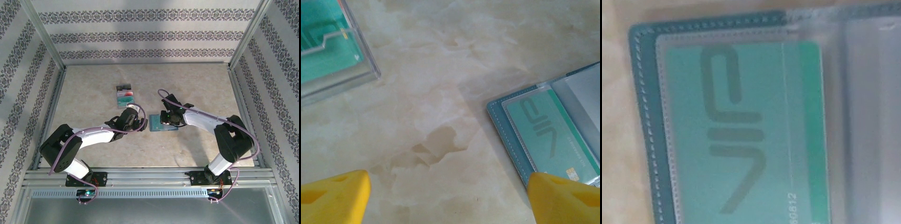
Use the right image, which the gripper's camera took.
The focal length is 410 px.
The depth of the teal card at column 744, row 160 is 5 in.
Seen from the camera, point column 792, row 119 lies at a depth of 5 in.
Point column 764, row 165 sits 5 in from the camera.
Along the camera's viewing axis, point column 805, row 49 is 5 in out.
Between point column 743, row 68 and point column 621, row 2, the nearer to the camera turns out to be point column 743, row 68.
